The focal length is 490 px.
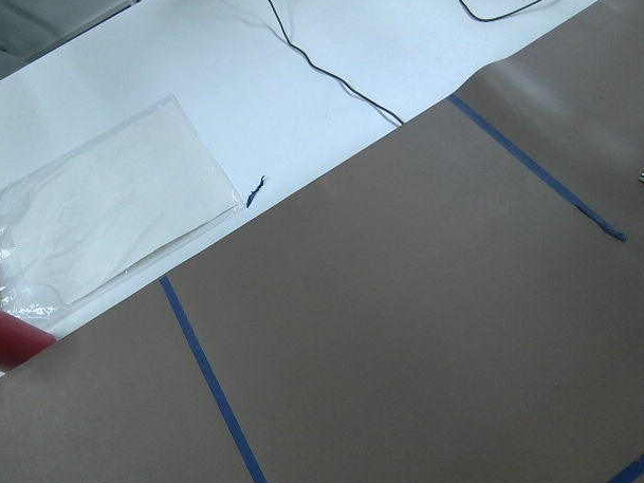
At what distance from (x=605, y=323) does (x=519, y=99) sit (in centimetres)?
27.6

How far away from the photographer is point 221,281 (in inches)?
21.06

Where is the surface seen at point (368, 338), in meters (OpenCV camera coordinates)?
(0.045, 0.094, 0.475)

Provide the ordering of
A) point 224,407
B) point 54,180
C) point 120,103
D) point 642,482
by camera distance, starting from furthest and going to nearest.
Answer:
point 120,103 > point 54,180 > point 224,407 > point 642,482

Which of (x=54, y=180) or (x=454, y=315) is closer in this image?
(x=454, y=315)

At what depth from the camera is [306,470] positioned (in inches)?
16.85

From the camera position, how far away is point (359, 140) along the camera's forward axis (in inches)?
28.69

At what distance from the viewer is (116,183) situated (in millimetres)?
775

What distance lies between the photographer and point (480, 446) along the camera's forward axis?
413mm

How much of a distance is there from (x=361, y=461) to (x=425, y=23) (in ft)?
2.279

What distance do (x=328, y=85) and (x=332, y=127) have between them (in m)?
0.090

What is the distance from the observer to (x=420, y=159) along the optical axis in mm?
564

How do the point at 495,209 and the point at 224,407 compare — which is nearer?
the point at 224,407

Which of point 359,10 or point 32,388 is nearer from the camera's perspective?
point 32,388

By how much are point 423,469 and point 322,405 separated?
10.3 cm

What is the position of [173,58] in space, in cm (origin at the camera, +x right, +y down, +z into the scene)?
(-27.0, -33.3, 89.7)

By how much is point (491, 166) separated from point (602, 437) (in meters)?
0.284

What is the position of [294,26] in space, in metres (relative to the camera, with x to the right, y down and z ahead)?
(-0.049, -0.382, 0.877)

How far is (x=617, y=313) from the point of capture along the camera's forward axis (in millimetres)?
444

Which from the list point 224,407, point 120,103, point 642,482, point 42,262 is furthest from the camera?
point 120,103

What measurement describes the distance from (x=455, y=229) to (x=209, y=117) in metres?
0.476

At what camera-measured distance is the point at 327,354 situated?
475 mm

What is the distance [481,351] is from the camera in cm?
45.0
